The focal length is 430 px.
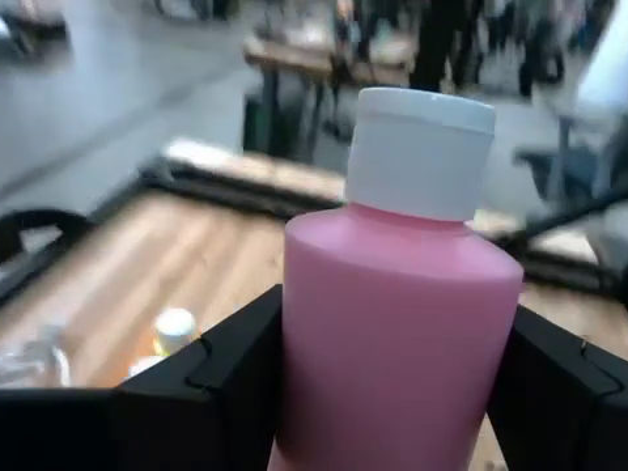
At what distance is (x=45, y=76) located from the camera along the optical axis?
11.083ft

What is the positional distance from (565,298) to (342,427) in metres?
0.617

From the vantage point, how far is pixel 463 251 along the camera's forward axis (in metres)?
0.073

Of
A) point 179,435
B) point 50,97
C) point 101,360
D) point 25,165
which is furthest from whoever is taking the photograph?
point 50,97

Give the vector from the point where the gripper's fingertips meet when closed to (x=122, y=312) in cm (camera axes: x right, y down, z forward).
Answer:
(-22.0, 6.1, 35.2)

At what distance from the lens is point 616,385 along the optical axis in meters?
0.058

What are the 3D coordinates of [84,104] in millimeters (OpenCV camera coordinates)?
(-1602, -919, 3053)

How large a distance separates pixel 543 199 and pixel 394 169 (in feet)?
6.860

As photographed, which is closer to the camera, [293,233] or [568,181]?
[293,233]

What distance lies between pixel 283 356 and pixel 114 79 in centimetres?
403.7

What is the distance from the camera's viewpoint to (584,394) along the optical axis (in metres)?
0.059

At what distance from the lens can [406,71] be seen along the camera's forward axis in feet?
5.113

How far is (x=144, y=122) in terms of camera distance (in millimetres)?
2949

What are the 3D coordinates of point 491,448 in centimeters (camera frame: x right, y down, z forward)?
(16.4, 19.7, 37.8)

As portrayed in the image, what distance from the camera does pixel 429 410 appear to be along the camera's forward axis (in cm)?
7.3

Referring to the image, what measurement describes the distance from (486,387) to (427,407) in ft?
0.048

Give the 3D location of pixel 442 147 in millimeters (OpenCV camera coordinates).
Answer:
(22, -15, 72)

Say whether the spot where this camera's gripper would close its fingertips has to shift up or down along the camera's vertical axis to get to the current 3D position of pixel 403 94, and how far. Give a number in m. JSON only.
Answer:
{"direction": "up", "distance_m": 0.044}

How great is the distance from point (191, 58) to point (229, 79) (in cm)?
61.0

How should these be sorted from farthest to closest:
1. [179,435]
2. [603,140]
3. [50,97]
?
[50,97]
[603,140]
[179,435]

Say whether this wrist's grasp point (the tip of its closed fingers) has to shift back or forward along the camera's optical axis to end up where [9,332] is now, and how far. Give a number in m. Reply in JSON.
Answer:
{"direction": "forward", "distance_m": 0.309}

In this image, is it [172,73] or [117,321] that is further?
[172,73]

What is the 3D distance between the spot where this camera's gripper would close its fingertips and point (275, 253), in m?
0.474

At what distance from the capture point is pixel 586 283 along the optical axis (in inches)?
23.35

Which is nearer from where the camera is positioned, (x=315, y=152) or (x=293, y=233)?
(x=293, y=233)

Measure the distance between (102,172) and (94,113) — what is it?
2.754 feet

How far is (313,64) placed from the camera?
58.57 inches
